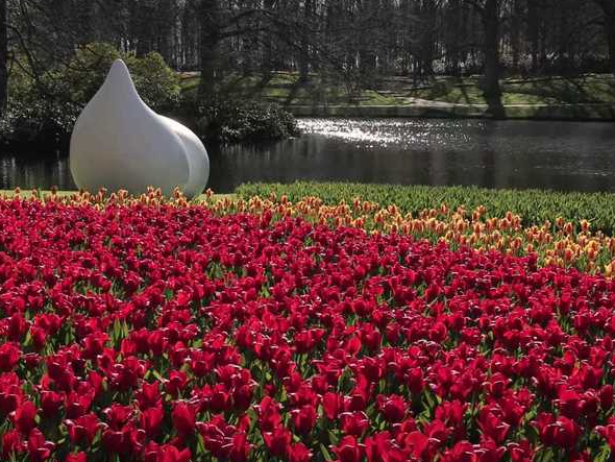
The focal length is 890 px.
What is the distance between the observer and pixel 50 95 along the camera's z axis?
25.6 meters

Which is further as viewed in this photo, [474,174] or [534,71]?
[534,71]

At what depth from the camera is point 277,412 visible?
2.95m

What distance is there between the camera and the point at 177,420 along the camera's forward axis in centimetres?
295

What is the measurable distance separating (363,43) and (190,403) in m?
30.5

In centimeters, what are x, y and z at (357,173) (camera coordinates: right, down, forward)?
(122, -141, 2199)

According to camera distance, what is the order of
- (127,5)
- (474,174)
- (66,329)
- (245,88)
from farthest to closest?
(245,88) → (127,5) → (474,174) → (66,329)

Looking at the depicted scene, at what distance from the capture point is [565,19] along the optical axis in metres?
50.9

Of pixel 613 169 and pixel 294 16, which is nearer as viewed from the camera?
pixel 613 169

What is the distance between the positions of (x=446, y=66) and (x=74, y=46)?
4074 cm

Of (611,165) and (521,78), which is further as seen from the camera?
(521,78)

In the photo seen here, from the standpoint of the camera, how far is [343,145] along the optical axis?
2852cm

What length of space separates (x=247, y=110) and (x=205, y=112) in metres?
1.70

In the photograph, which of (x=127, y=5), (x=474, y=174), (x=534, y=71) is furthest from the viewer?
(x=534, y=71)

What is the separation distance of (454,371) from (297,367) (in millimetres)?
764

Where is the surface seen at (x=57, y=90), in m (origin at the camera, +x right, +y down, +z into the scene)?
(-7.53, -4.24, 26.89)

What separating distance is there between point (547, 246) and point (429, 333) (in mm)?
4225

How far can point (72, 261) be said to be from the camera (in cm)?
600

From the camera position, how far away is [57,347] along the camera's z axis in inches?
167

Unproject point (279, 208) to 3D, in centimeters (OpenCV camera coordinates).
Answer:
(-31, -25, 991)

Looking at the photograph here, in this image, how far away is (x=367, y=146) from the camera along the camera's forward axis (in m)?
28.3

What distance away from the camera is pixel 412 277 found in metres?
5.53

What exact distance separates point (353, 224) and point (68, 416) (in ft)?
19.2
